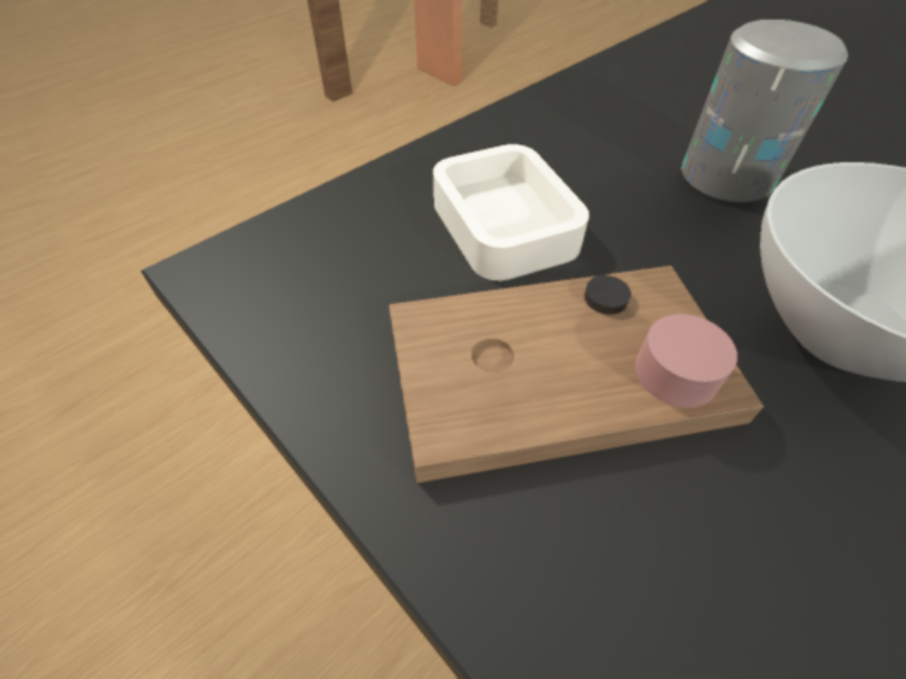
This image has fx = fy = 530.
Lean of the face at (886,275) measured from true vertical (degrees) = 41
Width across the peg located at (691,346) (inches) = 1.8
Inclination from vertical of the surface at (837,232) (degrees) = 35
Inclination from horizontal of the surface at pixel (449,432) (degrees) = 0
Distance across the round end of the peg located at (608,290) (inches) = 1.1
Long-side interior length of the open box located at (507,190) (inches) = 3.7
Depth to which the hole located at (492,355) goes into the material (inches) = 0.2
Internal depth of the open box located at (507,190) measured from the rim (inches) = 0.8
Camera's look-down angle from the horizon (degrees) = 51
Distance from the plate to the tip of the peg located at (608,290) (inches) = 0.3
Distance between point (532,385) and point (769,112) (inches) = 10.2
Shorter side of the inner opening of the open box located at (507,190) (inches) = 2.7
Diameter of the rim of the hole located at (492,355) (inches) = 1.0
